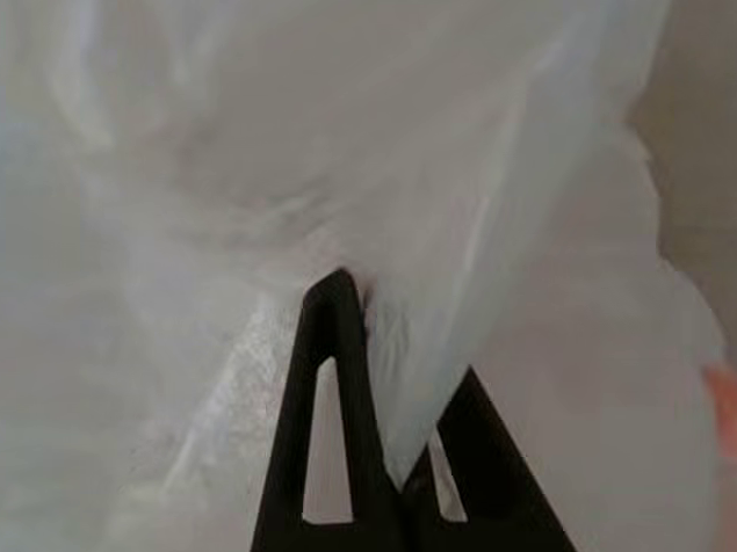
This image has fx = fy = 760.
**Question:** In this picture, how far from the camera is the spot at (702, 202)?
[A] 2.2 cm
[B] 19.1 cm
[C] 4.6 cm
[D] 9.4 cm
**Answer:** B

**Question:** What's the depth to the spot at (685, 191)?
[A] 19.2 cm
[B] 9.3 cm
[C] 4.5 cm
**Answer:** A

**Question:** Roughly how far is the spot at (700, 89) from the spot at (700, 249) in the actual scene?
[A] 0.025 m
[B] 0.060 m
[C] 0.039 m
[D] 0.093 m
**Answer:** C

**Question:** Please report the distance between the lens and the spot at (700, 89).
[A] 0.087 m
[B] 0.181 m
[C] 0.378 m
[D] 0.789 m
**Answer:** B

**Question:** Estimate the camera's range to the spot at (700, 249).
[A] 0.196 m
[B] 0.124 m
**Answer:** A

